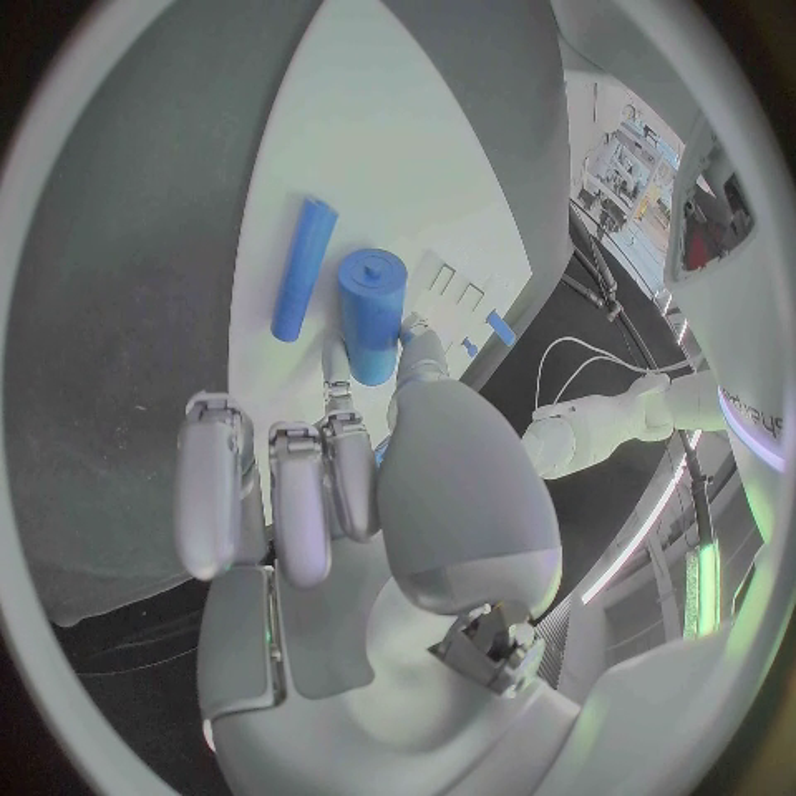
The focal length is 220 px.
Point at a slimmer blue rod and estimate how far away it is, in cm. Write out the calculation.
Location: (304, 264)
Endpoints: (282, 341), (323, 201)
Apparent size = √((323 - 282)² + (341 - 201)²) = 146 px
True size ≈ 5.1 cm
Distance from the camera = focal length · true size / apparent size = 220 · 5.1 / 146 = 7.7 cm
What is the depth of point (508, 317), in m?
0.379
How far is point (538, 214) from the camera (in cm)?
19.8
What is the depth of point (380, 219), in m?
0.100
